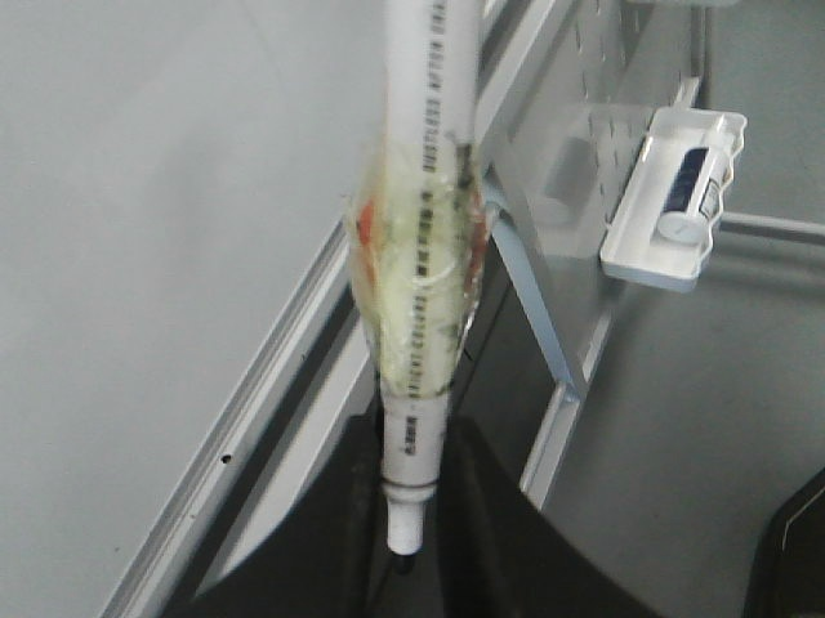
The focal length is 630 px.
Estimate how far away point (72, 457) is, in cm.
15.9
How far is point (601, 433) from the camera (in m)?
0.923
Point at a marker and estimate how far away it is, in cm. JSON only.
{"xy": [419, 258], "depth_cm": 8.7}
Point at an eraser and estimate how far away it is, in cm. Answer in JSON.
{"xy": [673, 193], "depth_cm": 57.3}
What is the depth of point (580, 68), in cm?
42.4
